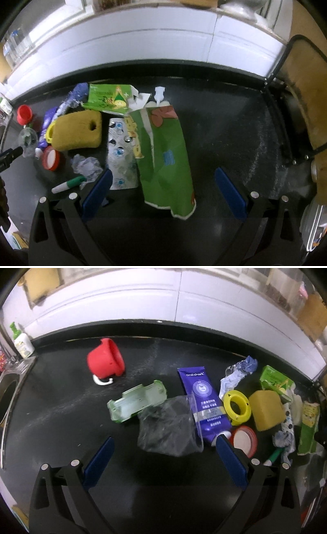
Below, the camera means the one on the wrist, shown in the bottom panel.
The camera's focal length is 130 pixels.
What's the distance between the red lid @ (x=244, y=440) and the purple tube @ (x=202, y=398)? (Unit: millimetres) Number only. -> 95
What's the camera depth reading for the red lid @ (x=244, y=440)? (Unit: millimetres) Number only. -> 159
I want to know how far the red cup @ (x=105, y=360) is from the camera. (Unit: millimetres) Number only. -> 157
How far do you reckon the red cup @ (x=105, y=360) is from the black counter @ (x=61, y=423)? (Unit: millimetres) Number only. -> 133
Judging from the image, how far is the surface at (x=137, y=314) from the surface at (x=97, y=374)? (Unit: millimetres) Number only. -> 163
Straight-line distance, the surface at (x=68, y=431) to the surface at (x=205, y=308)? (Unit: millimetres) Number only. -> 335
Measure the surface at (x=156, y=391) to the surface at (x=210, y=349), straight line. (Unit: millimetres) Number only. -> 182
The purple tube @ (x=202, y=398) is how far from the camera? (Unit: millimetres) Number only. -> 185
